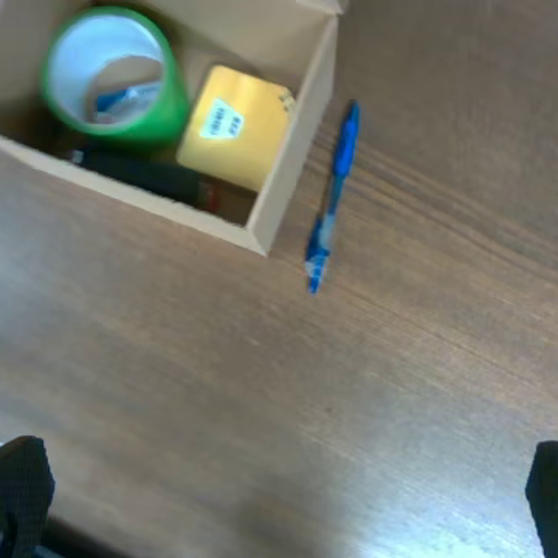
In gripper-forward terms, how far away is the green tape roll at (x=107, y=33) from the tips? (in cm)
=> 32.2cm
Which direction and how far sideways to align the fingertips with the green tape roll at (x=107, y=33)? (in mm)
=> 133mm to the left
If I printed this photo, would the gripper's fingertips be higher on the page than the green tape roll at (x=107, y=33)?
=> no
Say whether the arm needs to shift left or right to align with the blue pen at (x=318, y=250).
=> right
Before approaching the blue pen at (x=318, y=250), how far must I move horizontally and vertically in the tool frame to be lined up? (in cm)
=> 1.8cm to the right, 6.2cm down
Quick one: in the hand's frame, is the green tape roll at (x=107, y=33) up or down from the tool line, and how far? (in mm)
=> 82mm up
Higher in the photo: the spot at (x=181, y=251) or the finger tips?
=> the spot at (x=181, y=251)
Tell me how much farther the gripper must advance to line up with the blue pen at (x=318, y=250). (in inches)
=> 10.6in
